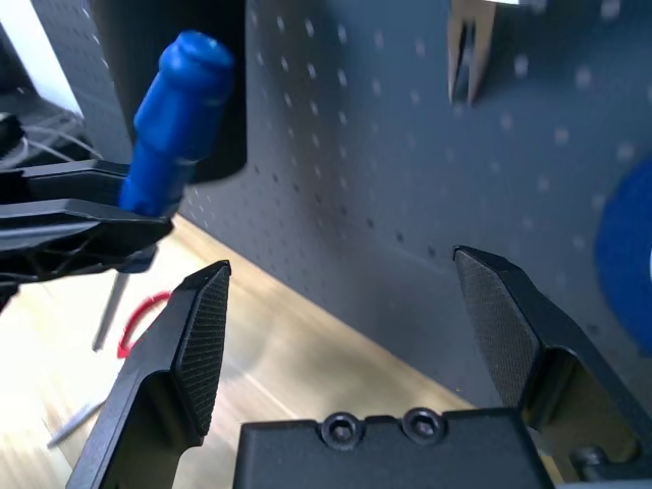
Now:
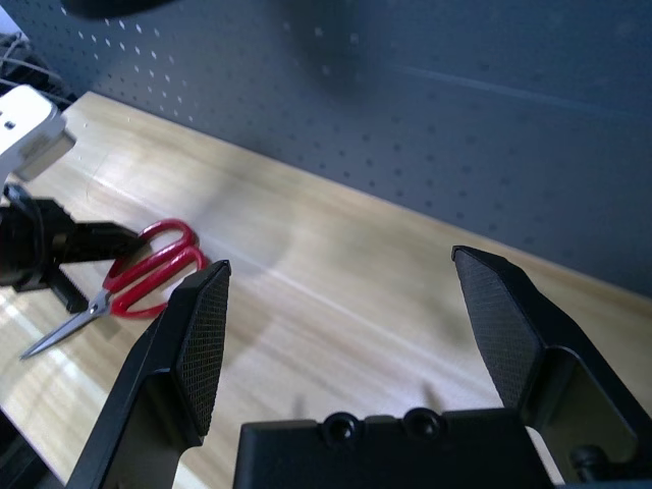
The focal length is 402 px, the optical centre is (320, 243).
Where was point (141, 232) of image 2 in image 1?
[137, 314]
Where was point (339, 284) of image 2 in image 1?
[300, 397]
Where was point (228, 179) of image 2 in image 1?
hidden
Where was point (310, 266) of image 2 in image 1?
[278, 375]
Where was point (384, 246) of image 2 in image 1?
[346, 369]
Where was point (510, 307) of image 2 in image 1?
on the gripper
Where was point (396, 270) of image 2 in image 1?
[353, 393]
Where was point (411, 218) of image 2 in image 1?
[373, 348]
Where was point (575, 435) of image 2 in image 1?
on the gripper
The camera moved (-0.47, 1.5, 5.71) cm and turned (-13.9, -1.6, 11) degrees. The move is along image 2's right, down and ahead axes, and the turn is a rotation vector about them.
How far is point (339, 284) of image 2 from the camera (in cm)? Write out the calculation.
Same point in image 1: (300, 397)
Lens distortion: small
Without the rotation = (300, 397) rotated by (13.9, 1.6, -11) degrees = (331, 293)
Shift in y = 293 - 284 = 9 px, too small to triangulate
Depth by eye ≈ 31.3 cm
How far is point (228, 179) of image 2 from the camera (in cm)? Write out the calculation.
Same point in image 1: hidden, so can't triangulate
Depth by eye ≈ 37.6 cm
